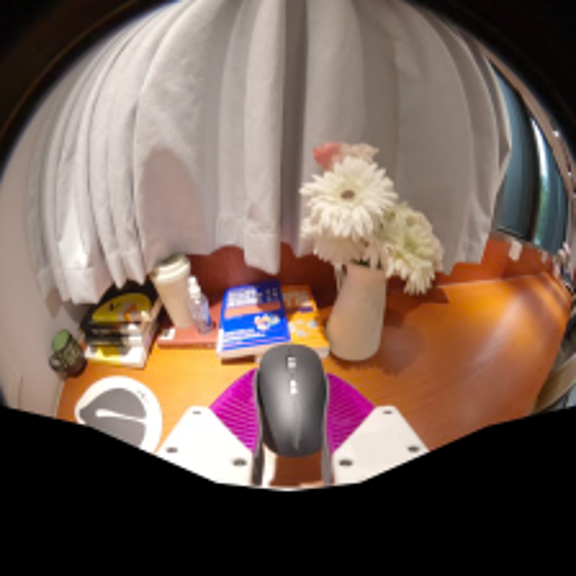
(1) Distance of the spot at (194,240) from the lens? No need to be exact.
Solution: 43 cm
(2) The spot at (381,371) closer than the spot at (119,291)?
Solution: yes
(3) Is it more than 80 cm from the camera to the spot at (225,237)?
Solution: no
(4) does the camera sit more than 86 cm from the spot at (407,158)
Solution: no
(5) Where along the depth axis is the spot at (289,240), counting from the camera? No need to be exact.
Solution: 47 cm
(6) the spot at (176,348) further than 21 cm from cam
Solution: yes
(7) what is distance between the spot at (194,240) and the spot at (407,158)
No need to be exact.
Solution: 50 cm
